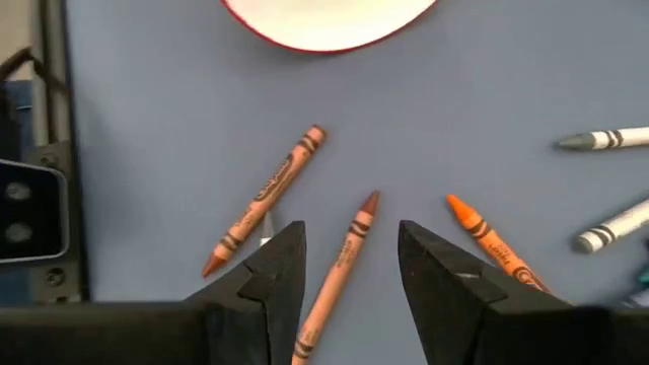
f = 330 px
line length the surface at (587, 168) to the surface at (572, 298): 62 mm
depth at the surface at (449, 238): 158 mm
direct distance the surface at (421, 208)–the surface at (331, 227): 45 mm
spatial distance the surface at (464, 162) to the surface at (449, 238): 38 mm
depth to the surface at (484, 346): 61 mm
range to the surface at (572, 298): 150 mm
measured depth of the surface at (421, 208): 161 mm
